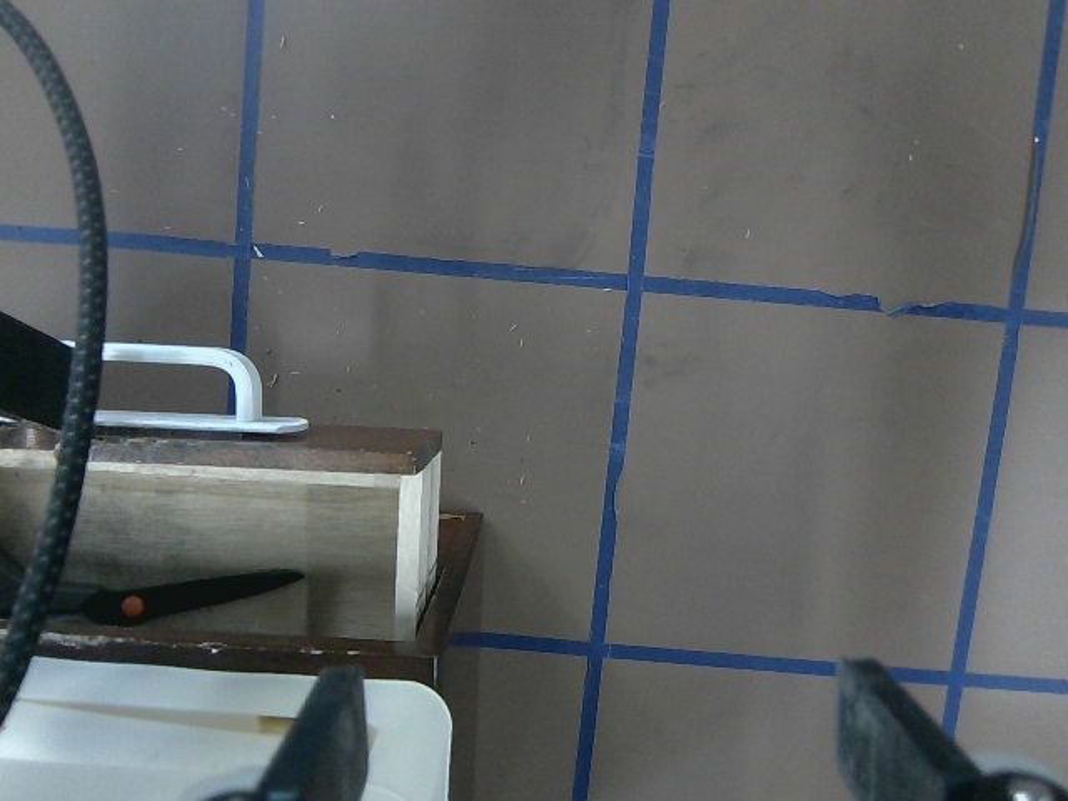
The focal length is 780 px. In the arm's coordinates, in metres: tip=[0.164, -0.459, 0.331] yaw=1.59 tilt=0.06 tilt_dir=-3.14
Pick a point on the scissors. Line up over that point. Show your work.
Scissors: at (112, 608)
Going straight down, the gripper lands at: (560, 470)
Gap right in the image ~ -0.208 m
Gap up in the image ~ -0.040 m
Image right, in the arm's axes = (cos(yaw), sin(yaw)) = (cos(1.59), sin(1.59)) = (-0.019, 1.000)
Image up, in the arm's axes = (-sin(yaw), cos(yaw)) = (-1.000, -0.019)
Move = gap right * image right + gap up * image up = -0.208 * (-0.019, 1.000) + (-0.040) * (-1.000, -0.019) = (0.044, -0.207) m
Target = tip + move = (0.164, -0.459) + (0.044, -0.207) = (0.208, -0.666) m
Length of the move = sqrt(0.044**2 + (-0.207)**2) = 0.212 m
Lined up before the move (within 0.02 m)? 0.212 >= 0.02, so no
